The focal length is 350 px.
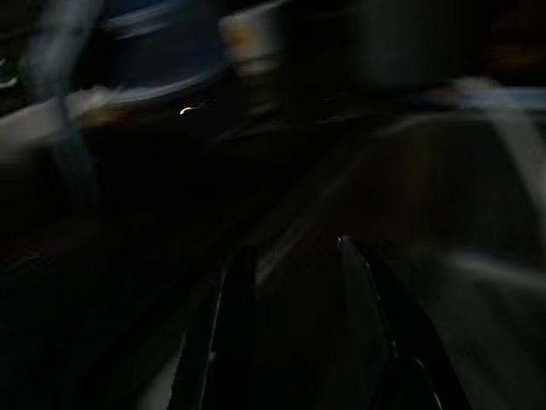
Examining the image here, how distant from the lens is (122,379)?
0.150m

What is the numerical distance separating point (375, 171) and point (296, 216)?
0.114 metres

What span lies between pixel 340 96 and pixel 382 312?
1.027ft

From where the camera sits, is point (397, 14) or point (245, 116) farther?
point (245, 116)

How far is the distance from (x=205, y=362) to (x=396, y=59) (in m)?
0.328

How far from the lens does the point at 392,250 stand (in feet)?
1.234

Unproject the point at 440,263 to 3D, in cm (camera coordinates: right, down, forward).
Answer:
(19.4, 7.9, 39.2)

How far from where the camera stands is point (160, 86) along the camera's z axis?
51.1cm

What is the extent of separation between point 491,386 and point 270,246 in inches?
9.95

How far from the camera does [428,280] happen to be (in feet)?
1.267

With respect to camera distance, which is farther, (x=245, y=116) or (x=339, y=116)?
(x=245, y=116)

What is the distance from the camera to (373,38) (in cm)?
32.7

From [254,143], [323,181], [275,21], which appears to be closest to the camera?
[323,181]

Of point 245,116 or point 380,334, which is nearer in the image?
point 380,334

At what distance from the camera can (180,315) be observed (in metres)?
0.171

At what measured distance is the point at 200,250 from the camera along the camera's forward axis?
202mm

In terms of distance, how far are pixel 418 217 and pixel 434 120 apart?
0.104 m

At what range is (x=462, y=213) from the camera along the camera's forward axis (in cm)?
36.3

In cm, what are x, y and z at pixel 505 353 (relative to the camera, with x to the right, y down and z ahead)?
(22.0, 15.0, 31.9)

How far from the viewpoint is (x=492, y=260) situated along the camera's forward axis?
371 mm

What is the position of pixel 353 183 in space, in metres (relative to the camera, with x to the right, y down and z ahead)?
(0.069, -0.011, 0.292)

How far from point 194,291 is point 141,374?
4.5 centimetres

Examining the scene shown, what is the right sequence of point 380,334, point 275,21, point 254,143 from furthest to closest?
point 275,21, point 254,143, point 380,334
